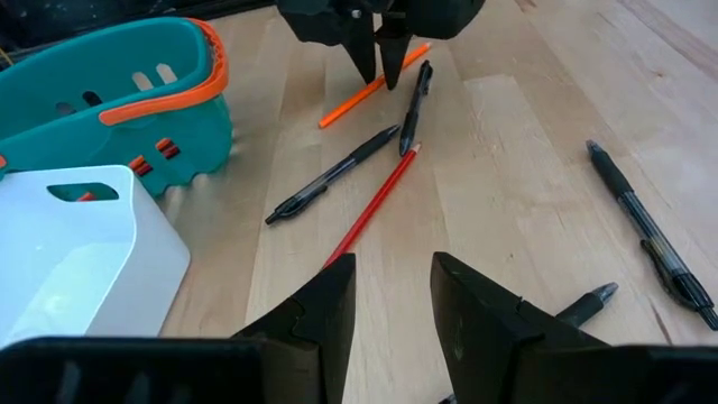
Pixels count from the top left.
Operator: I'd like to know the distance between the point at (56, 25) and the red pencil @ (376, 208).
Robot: 390.9 centimeters
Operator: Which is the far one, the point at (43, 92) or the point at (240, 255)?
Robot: the point at (43, 92)
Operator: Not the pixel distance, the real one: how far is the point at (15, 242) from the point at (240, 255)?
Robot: 16.9 centimeters
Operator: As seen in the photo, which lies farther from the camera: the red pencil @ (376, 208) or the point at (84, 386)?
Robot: the red pencil @ (376, 208)
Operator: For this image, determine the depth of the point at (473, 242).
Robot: 24.5 centimeters
